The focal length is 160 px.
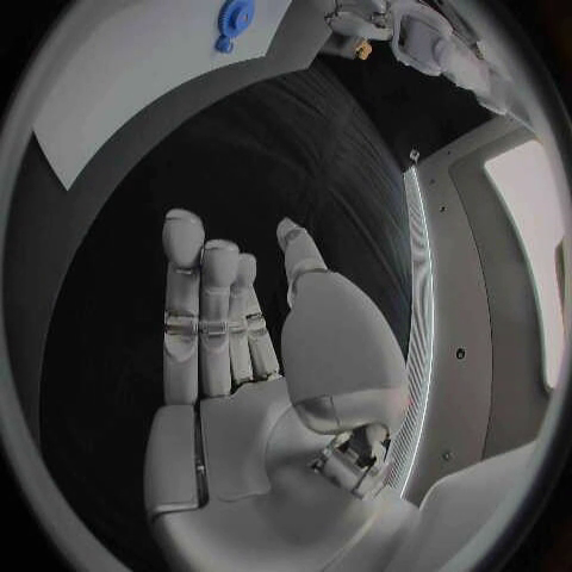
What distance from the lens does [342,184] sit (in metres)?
0.986

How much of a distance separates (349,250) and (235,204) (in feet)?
2.288

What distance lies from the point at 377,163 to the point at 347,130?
549mm

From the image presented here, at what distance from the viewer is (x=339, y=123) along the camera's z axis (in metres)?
1.160

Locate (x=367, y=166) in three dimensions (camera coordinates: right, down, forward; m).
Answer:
(0.865, -0.959, 1.300)

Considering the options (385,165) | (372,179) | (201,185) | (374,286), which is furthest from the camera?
(385,165)

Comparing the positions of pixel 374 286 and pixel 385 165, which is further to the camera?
pixel 385 165

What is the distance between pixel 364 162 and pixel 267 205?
1.266 metres

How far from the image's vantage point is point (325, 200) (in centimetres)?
86.2

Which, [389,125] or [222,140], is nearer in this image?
[222,140]

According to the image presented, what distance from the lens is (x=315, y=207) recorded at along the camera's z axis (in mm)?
807

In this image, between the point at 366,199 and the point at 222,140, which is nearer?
the point at 222,140

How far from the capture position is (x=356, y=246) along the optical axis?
971mm

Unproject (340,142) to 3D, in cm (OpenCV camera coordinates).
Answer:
(49.3, -96.2, 108.6)

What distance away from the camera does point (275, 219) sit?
65.8cm

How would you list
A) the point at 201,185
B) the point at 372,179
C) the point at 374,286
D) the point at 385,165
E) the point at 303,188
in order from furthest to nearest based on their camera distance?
the point at 385,165 → the point at 372,179 → the point at 374,286 → the point at 303,188 → the point at 201,185

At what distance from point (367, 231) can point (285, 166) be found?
732 millimetres

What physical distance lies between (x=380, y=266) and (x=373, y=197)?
54.7 centimetres

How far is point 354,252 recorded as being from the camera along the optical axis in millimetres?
946

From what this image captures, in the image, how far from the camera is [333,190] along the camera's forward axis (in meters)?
0.917

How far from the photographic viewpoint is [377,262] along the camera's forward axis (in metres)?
1.085

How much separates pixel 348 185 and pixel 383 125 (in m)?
2.176

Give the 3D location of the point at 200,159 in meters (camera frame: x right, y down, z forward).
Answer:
(-0.309, -0.387, 0.493)
